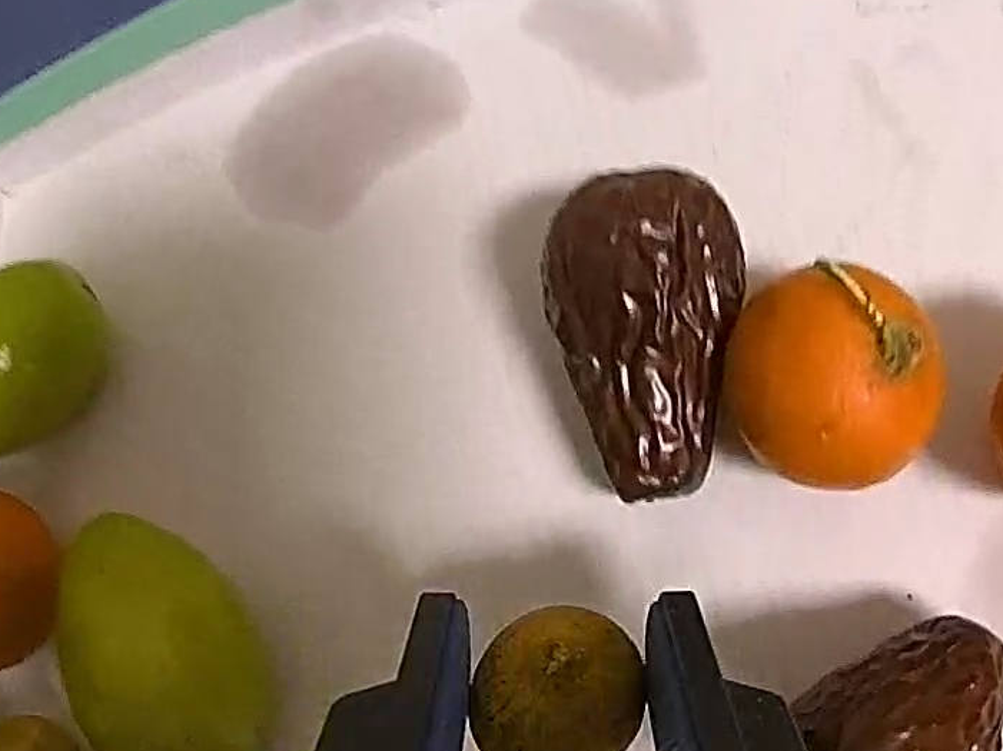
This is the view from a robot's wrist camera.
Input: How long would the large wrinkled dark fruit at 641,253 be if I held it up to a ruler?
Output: 52 mm
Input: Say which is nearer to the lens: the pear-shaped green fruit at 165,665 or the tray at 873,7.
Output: the pear-shaped green fruit
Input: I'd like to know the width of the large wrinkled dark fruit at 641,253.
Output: 28 mm
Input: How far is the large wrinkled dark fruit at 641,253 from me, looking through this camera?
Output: 134 mm
